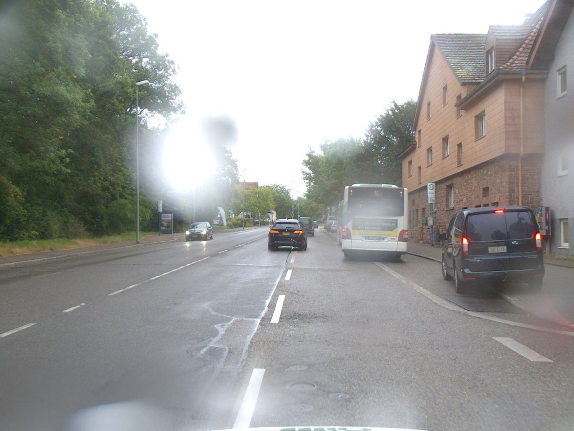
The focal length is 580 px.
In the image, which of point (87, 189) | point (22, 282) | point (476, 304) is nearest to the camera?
point (476, 304)

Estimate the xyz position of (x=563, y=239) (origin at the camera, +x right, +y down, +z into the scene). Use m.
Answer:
(10.28, 0.85, 21.36)

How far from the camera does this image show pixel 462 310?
1028 cm

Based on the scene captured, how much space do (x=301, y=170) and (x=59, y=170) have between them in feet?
116

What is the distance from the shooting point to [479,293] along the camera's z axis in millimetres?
12142

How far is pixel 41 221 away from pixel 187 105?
25970mm

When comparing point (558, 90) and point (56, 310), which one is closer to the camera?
point (56, 310)

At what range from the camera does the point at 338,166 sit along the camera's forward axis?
2038 inches

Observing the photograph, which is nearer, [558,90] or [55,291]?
[55,291]

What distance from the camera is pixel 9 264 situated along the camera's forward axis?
2030 centimetres

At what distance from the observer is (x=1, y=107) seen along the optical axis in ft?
76.9

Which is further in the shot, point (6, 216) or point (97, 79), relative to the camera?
point (97, 79)

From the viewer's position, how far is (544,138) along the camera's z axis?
22.5 m

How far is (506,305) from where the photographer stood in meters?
11.8

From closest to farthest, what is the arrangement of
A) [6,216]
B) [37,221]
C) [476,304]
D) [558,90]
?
[476,304]
[558,90]
[6,216]
[37,221]

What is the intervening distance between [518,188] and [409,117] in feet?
83.1

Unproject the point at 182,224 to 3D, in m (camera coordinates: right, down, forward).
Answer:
(-13.22, 1.09, 73.86)

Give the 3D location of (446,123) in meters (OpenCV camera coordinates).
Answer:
(8.78, -4.82, 31.70)

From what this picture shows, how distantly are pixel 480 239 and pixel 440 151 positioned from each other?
21.8 meters

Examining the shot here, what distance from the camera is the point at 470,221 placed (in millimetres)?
12289

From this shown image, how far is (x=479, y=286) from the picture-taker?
1216cm

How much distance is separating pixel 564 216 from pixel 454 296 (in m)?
11.2

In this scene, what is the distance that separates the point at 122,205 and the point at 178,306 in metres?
35.0
